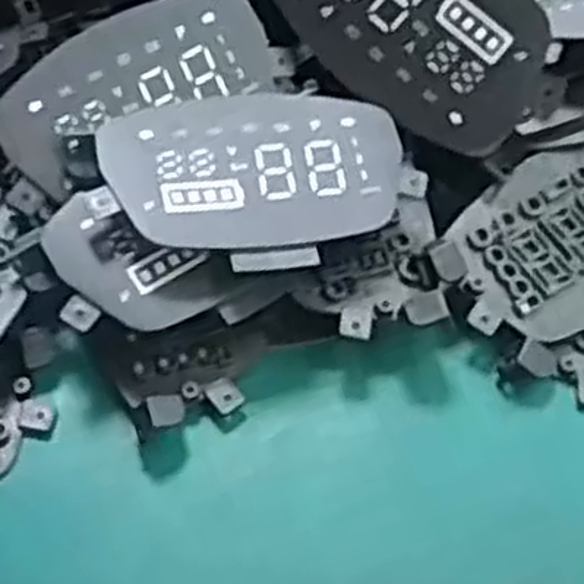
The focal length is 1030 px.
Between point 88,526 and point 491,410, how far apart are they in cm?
14.3

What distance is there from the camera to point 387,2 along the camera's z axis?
0.369 meters

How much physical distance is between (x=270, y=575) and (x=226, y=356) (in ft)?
0.252

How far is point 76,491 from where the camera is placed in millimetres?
342

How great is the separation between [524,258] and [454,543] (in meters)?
0.104

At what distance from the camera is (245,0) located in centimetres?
38.4

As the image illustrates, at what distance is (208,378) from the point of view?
356 millimetres

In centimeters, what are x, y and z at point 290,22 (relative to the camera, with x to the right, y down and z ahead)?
(-0.1, -9.7, 37.9)

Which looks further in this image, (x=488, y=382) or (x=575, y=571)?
(x=488, y=382)

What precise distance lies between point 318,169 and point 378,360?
0.071m

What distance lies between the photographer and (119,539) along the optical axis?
1.101ft

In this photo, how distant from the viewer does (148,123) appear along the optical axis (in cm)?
35.2

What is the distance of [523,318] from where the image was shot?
0.366 meters

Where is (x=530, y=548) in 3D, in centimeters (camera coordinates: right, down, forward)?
(7.7, 8.3, 33.7)

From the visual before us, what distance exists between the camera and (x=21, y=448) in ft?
1.134

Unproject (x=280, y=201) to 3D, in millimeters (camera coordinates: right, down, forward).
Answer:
(-4, -30, 346)

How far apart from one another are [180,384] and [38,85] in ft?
0.378

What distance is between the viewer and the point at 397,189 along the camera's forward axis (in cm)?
35.8

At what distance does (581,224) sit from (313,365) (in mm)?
109
